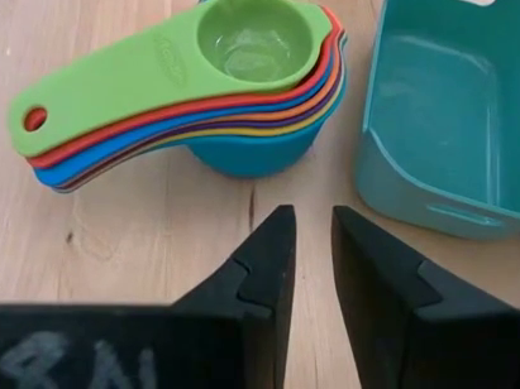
**Question:** For a straight-on approach to the empty teal basket @ column 478, row 99, what lateral and vertical repositioning does the gripper need first?
**Answer:** 4.8 in right, 0.1 in up.

**Question:** If the end effector travels 4 in straight along where it's pointed, does it stop short of the empty teal basket @ column 478, row 99? Answer yes or no.
**Answer:** Yes.

